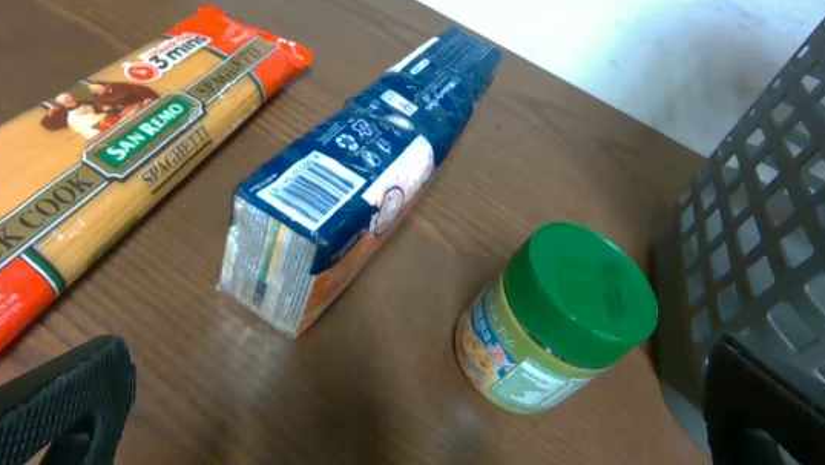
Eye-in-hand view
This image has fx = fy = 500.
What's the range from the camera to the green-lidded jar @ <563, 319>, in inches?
8.3 in.
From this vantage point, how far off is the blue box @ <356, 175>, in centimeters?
23.9 cm.
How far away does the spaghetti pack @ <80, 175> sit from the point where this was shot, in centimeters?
24.0 cm.
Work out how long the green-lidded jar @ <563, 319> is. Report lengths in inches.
3.9 in.
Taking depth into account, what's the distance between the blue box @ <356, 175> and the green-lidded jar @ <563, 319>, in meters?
0.112 m.
